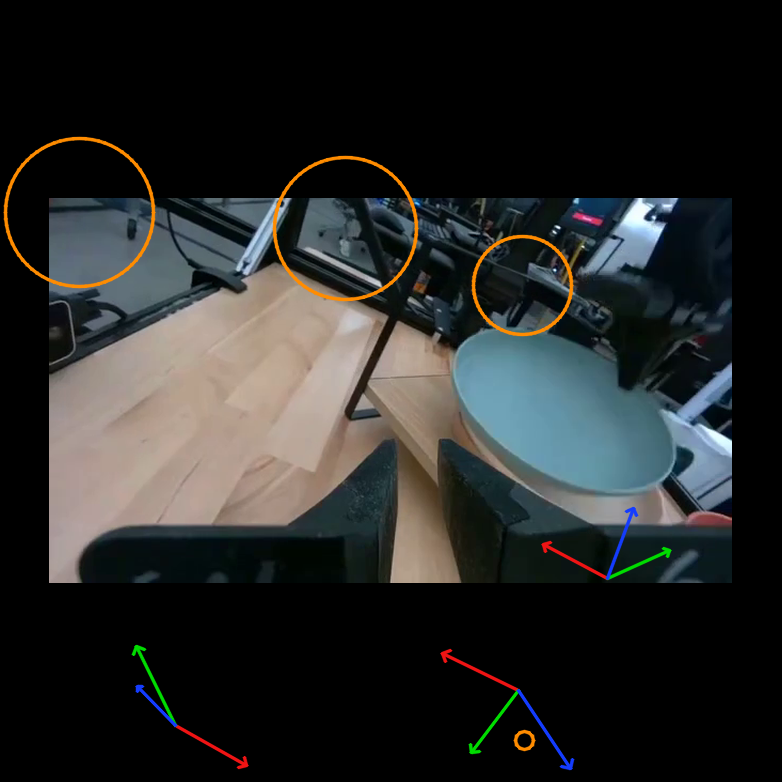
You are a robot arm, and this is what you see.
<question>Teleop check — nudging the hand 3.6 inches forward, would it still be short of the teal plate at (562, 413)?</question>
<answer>yes</answer>
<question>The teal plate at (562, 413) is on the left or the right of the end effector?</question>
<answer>right</answer>
